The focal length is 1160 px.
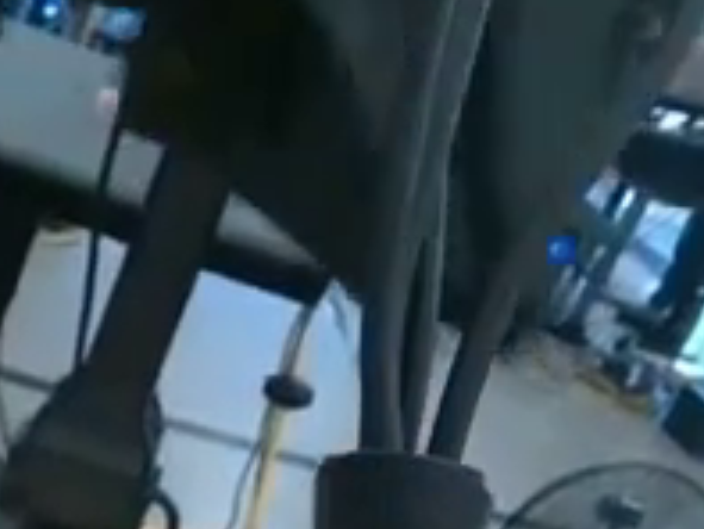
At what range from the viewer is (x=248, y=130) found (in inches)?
6.94

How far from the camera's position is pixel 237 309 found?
3.985 meters

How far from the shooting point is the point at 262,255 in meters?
1.189

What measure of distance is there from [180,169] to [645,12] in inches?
16.83

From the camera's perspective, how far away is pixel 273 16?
16.8 centimetres

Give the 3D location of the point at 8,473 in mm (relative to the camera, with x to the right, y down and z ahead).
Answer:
(-192, 117, 629)

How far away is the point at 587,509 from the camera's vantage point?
2407mm

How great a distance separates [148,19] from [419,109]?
7.2 centimetres

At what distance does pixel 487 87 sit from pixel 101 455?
50.9cm

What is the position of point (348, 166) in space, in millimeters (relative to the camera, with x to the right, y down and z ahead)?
(-1, -12, 152)

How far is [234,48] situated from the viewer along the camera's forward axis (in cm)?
18.0

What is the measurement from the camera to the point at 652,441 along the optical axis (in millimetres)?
4542

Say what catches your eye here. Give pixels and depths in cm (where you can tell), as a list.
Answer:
- thick dark knot (384, 509): 10.5 cm
- cable (441, 176)

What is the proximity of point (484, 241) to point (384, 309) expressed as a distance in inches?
1.21

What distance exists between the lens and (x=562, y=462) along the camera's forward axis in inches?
153.06
